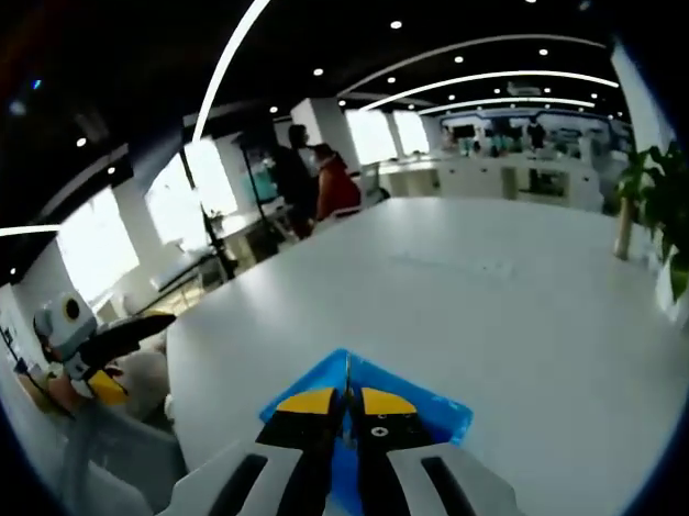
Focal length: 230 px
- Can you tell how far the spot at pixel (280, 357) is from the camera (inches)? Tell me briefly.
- I'd say 13.4 inches.
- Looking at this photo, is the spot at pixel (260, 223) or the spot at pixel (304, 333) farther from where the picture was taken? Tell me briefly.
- I'd go with the spot at pixel (260, 223).
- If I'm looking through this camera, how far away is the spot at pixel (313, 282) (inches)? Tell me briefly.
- 21.7 inches.
